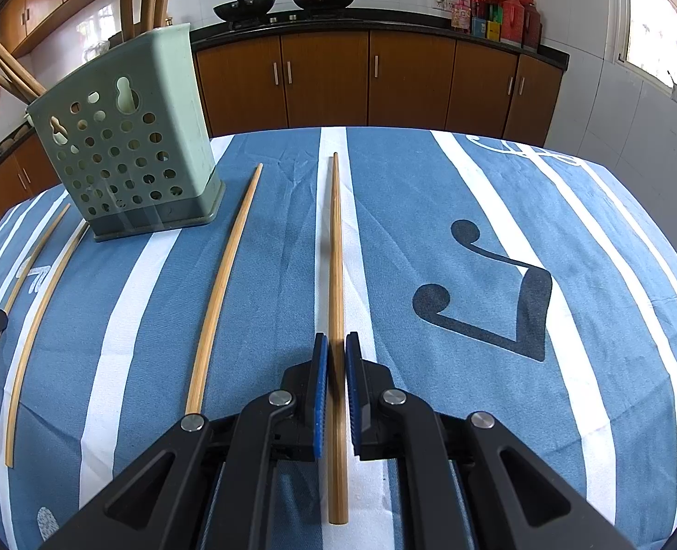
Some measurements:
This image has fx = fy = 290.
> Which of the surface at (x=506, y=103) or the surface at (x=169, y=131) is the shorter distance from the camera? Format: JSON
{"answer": "surface at (x=169, y=131)"}
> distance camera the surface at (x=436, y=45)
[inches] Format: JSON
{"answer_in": 37}
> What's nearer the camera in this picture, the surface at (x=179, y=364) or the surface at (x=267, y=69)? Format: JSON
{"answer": "surface at (x=179, y=364)"}
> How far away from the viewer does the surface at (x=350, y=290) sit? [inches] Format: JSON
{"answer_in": 6}
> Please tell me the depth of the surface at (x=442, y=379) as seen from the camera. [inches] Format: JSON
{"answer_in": 5}
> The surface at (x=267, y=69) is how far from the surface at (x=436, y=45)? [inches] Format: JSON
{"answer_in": 31}
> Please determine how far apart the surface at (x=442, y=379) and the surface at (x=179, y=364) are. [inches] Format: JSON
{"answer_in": 5}
